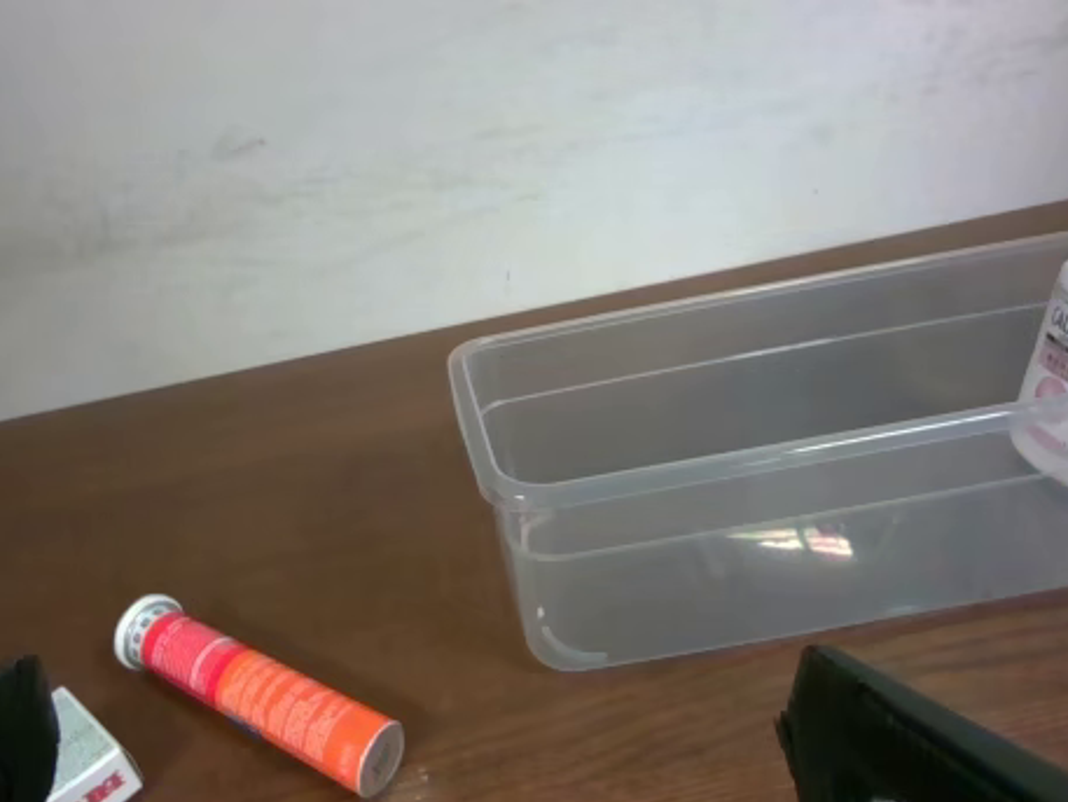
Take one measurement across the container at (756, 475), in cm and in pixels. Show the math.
Real size ≈ 15.0 cm
Opposite edges: (794, 280), (855, 623)
Apparent size = √((855 - 794)² + (623 - 280)²) = 348 px
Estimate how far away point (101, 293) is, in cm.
58.4
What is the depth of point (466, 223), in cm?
59.7
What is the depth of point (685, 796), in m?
0.251
